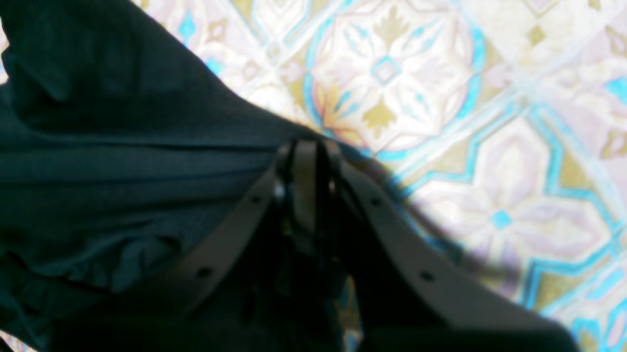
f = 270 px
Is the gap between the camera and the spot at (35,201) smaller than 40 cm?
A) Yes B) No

A

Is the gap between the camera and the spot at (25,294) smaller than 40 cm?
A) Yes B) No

A

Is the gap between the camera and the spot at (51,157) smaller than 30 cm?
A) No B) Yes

B

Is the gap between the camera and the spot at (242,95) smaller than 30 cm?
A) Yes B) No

A

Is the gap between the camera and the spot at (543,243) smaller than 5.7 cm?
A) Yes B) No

B

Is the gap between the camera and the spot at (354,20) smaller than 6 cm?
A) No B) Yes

A

